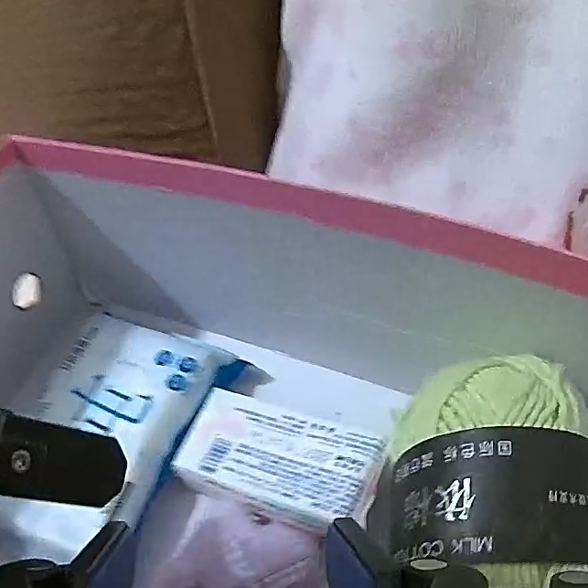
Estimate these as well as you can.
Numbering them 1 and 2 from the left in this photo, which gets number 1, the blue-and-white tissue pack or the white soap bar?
the blue-and-white tissue pack

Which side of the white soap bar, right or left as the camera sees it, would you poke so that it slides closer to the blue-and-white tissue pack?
right

